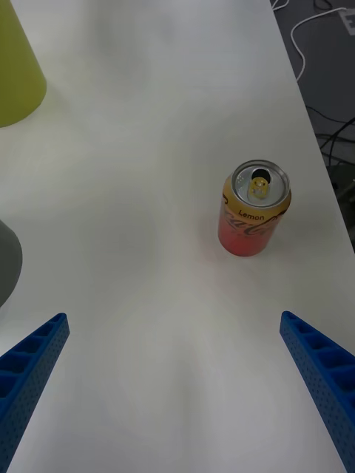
the can measured width: 2.5 inches
the can depth value: 10.5 inches
